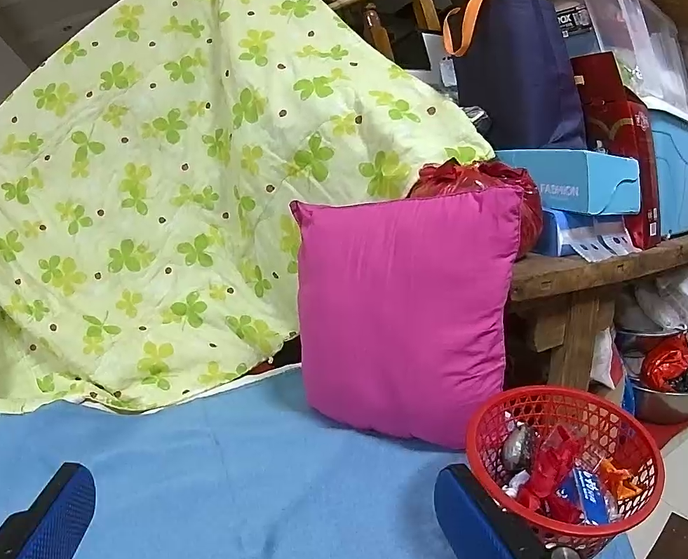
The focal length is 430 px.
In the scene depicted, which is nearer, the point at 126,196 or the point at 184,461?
the point at 184,461

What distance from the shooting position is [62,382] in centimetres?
93.9

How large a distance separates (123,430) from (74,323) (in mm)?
379

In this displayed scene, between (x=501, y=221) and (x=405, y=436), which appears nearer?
(x=501, y=221)

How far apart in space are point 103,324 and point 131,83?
732 millimetres

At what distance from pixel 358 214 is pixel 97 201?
32.19 inches

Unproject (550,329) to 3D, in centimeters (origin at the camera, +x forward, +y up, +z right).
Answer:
(71.8, -7.7, 38.1)

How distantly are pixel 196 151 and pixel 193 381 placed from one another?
0.66 meters

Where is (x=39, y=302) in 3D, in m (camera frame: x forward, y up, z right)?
(0.934, -0.037, -0.803)

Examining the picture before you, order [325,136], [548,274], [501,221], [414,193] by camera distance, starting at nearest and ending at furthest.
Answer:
[501,221] < [548,274] < [414,193] < [325,136]

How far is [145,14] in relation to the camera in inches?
42.60

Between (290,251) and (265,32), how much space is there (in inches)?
24.90

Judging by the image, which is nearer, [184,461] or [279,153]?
[184,461]

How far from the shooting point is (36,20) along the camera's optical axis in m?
2.83

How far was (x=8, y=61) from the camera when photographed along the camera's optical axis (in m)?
2.85

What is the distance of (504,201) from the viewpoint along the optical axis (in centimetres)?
53.8

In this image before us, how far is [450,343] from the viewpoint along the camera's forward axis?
0.57 meters

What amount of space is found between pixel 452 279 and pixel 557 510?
12.62 inches

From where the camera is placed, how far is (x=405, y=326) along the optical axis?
601mm

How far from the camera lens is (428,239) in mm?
593

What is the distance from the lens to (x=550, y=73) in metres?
0.76

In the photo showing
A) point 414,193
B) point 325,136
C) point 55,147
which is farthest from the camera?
point 55,147

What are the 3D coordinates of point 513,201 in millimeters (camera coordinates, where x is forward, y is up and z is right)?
(534, 107, 226)
